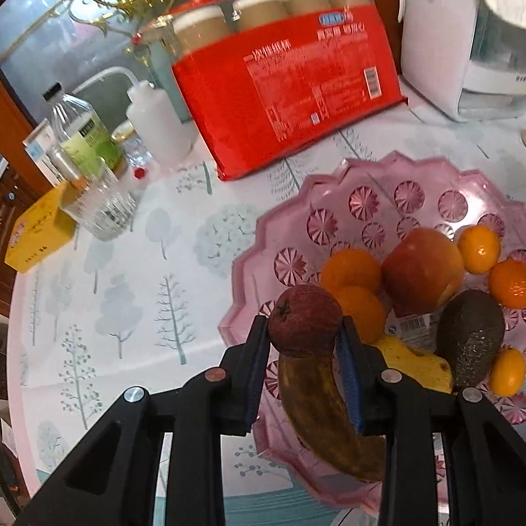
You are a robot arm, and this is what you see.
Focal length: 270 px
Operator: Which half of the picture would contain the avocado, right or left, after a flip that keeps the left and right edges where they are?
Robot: Right
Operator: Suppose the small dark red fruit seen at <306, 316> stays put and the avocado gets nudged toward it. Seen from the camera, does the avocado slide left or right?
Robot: Left
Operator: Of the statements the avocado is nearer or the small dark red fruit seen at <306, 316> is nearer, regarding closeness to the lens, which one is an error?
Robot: The avocado is nearer
